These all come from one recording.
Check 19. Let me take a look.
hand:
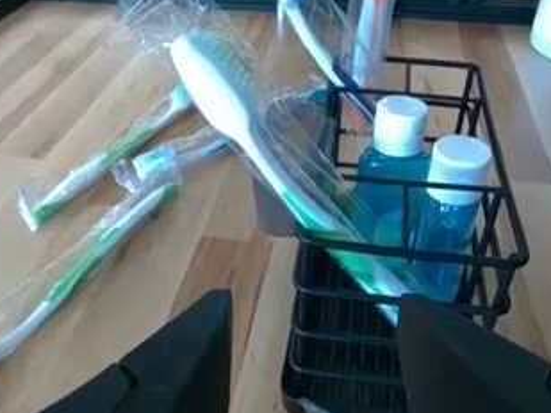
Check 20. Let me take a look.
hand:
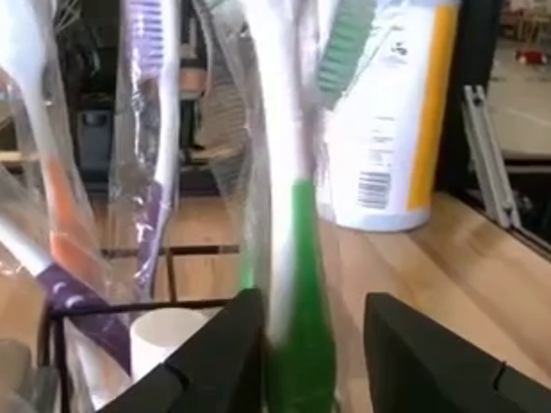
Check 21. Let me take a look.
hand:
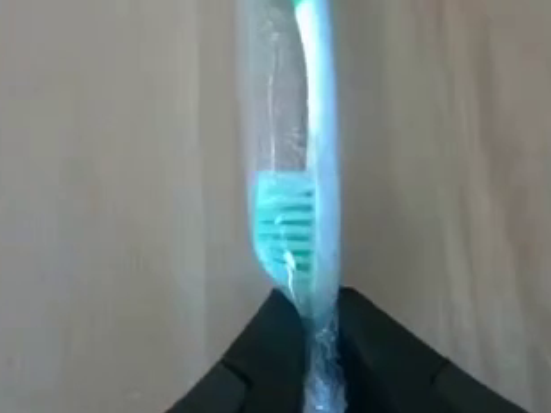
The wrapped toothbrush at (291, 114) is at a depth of eleven centimetres.
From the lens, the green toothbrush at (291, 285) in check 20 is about ten centimetres away.
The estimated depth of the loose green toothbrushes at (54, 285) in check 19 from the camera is thirty centimetres.
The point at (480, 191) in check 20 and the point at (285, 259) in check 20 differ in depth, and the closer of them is the point at (285, 259) in check 20.
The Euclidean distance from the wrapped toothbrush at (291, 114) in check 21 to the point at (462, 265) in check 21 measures four centimetres.
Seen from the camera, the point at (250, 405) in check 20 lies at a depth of eight centimetres.
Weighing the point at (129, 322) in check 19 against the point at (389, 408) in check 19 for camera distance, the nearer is the point at (389, 408) in check 19.
